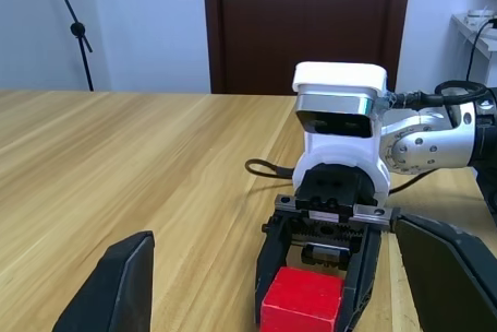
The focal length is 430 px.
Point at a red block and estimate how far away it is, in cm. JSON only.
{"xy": [301, 305], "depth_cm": 23.6}
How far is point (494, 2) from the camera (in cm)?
169.1
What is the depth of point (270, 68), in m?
2.07
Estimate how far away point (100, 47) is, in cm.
214.0
